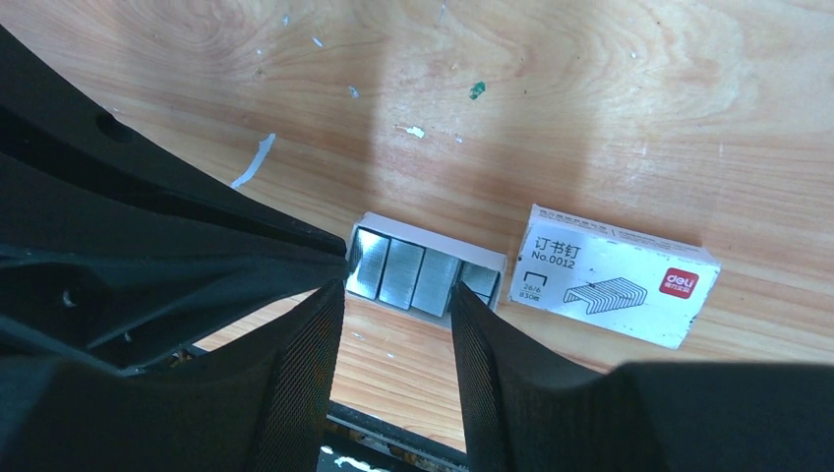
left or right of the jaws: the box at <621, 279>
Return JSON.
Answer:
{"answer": "right"}
